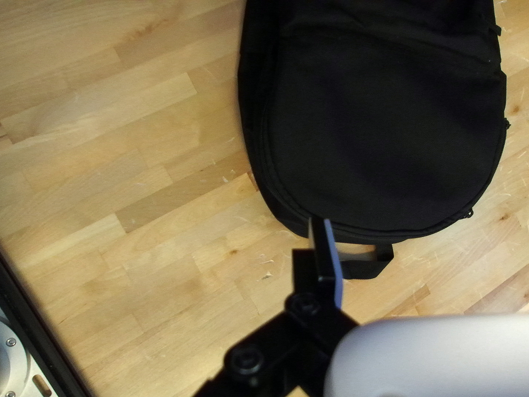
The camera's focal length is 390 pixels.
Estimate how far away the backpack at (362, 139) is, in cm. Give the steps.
Real span: about 30.9 cm
Edges: (244, 139), (504, 139)
Span in pixels = 504 - 244 = 260 px
Depth = focal length * real span / span in pixels = 390 * 30.9 / 260 = 46.4 cm
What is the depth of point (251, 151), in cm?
46.9
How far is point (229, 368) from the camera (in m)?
0.093
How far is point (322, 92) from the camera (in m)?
0.413
